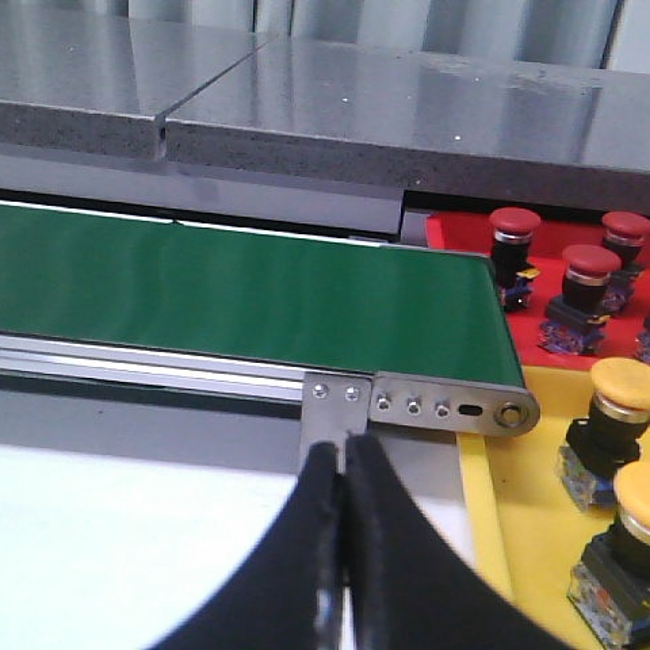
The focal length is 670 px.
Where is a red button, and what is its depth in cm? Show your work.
Pixel: (509, 220)
Edges: (490, 221), (539, 221)
Size in pixels = 539 - 490 = 49 px
Real size ≈ 3.5 cm
Depth = focal length · real size / size in pixels = 670 · 3.5 / 49 = 47.9 cm
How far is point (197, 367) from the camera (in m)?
0.324
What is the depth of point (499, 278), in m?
0.515
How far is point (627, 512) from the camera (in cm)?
25.5
